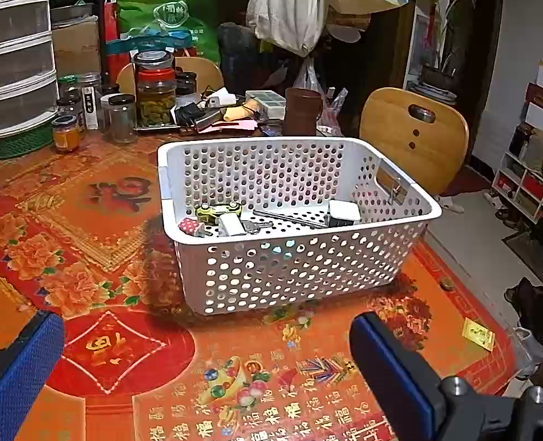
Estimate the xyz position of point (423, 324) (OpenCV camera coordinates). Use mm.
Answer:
(200, 131, 389)

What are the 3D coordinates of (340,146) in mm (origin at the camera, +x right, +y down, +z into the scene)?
(109, -113, 512)

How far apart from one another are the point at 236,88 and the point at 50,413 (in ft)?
4.361

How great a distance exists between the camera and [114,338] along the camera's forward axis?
31.7 centimetres

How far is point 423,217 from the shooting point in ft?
1.139

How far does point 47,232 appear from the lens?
433 mm

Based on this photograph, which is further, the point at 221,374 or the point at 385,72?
the point at 385,72

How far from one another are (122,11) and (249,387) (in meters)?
1.337

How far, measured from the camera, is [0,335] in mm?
278

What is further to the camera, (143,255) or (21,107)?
(21,107)

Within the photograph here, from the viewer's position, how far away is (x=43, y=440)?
0.205 metres

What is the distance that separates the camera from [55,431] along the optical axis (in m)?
0.217

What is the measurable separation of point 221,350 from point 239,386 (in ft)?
0.152

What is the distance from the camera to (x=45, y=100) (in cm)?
63.2

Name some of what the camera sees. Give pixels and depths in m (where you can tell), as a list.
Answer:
- yellow-green tape measure (217, 212)
- stacked drawer tower (5, 49): 0.475 m
- white block (344, 212): 0.500 m
- white perforated basket (305, 264): 0.333 m
- red patterned table (118, 363): 0.295 m

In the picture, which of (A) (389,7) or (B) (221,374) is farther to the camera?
(A) (389,7)

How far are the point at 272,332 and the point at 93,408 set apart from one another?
20.5cm

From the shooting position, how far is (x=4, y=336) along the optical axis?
27.8 centimetres
